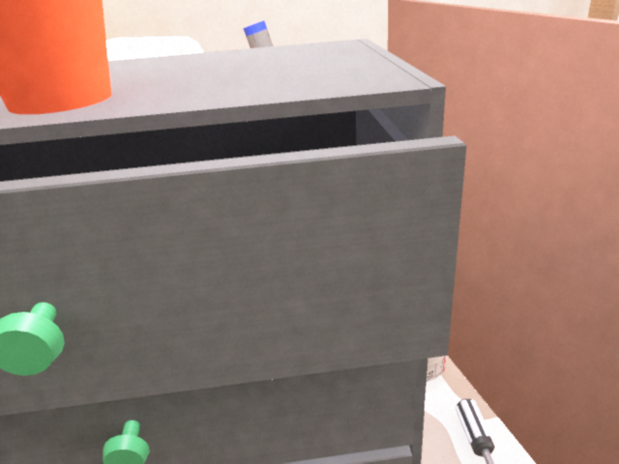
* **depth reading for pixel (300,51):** 391 mm
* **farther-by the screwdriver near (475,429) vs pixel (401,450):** 137 mm
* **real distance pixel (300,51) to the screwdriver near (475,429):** 412 mm
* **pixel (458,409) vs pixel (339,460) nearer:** pixel (339,460)
